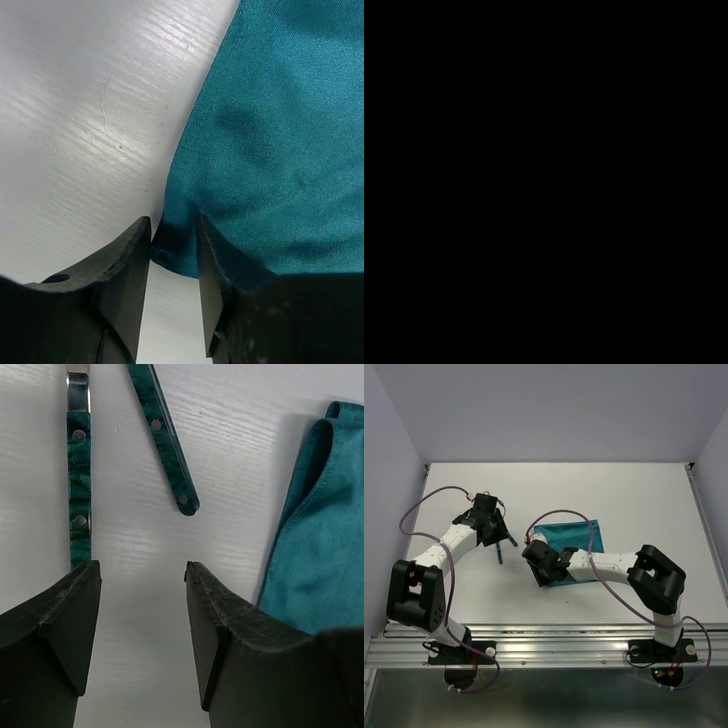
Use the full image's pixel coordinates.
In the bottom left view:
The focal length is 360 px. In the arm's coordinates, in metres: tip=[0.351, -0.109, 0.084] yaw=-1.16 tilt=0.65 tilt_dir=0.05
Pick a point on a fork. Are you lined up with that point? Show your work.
Fork: at (78, 458)
Going straight down, the gripper lands at: (115, 521)
Offset right in the image: about -0.020 m
Offset up in the image: about 0.039 m
Image right, in the arm's axes = (cos(yaw), sin(yaw)) = (cos(-1.16), sin(-1.16)) = (0.399, -0.917)
Image up, in the arm's axes = (-sin(yaw), cos(yaw)) = (0.917, 0.399)
Move = offset right * image right + offset up * image up = -0.020 * (0.399, -0.917) + 0.039 * (0.917, 0.399) = (0.028, 0.034) m
New position = tip + move = (0.351, -0.109) + (0.028, 0.034) = (0.379, -0.075) m
Length of the move = sqrt(0.028^2 + 0.034^2) = 0.044 m
Lined up (within 0.02 m)? 0.044 >= 0.02, so no
